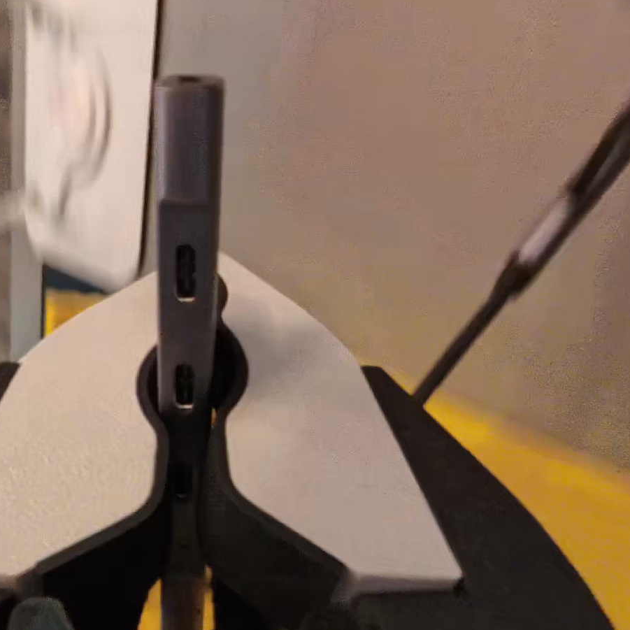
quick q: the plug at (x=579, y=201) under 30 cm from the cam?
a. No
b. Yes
b
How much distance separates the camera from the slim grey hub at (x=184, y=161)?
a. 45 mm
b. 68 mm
b
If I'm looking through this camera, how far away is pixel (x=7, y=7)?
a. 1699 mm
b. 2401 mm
a
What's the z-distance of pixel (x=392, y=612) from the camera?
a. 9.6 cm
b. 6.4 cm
b
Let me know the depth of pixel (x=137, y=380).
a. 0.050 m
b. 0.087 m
b
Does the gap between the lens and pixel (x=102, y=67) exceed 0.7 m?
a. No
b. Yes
a
